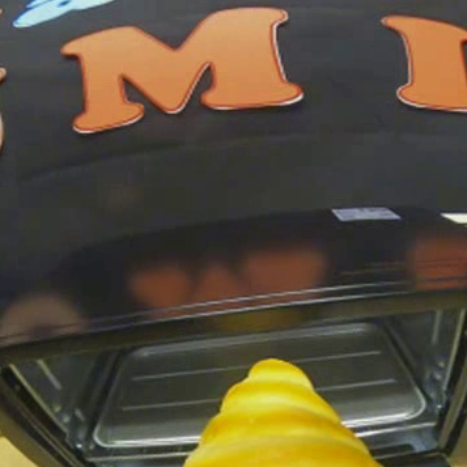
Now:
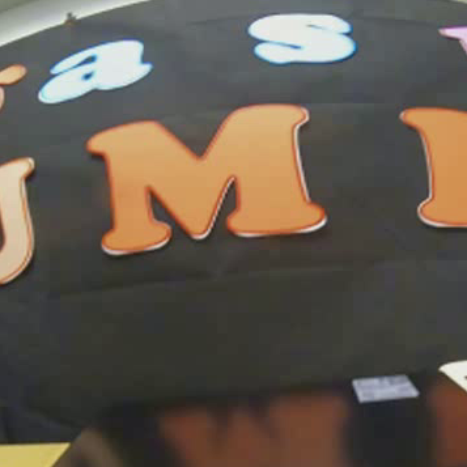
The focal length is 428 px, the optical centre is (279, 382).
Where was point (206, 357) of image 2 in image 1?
[179, 227]
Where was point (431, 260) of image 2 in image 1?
[409, 134]
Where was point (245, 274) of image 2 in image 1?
[220, 143]
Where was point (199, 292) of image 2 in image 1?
[172, 163]
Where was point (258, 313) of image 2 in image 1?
[232, 180]
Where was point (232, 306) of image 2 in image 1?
[206, 175]
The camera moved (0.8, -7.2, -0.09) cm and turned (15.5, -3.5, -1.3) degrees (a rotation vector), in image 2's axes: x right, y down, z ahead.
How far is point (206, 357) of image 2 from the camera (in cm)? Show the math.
Same point in image 1: (179, 227)
Lens distortion: too large to triangulate
Depth by eye ≈ 82.1 cm
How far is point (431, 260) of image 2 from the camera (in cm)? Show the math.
Same point in image 1: (409, 134)
Lens distortion: too large to triangulate
Depth by eye ≈ 72.5 cm
